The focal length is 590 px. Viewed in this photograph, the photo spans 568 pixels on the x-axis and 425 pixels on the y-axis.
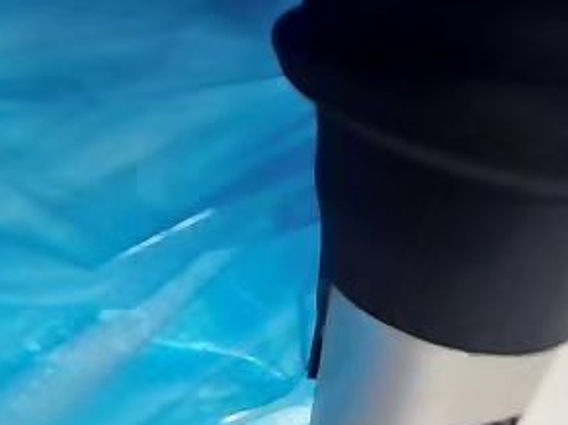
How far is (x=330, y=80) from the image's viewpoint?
7.6 centimetres

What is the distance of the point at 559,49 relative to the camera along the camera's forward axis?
6.3 cm

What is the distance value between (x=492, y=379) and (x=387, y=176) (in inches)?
1.52

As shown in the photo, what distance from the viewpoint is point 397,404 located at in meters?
0.097

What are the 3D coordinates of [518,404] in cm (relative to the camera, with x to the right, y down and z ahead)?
(3.8, 3.1, 10.0)

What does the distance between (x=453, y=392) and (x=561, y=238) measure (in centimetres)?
3.2

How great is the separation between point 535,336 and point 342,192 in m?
0.035

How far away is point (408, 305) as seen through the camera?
0.284ft

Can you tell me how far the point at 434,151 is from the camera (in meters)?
0.070

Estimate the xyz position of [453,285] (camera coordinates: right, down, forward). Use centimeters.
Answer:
(2.3, 1.0, 8.1)

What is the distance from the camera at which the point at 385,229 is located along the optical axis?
81 millimetres

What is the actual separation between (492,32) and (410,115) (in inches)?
0.50

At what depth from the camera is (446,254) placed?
0.079 metres

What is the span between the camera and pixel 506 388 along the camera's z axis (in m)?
0.095

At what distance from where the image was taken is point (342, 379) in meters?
0.102

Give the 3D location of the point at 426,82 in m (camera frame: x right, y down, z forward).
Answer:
(0.016, -0.015, 0.068)
